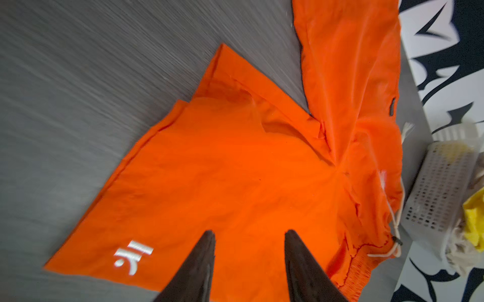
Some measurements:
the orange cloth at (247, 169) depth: 22.8 cm.
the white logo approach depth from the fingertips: 4.8 cm.
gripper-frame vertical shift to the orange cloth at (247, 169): 4.2 cm down.
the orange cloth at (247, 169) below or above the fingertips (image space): Above.
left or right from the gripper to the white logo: Left.
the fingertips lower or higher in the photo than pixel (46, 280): Higher.
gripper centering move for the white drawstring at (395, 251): 30.0 cm right / 24.3 cm down.
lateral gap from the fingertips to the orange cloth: 0.3 cm right.
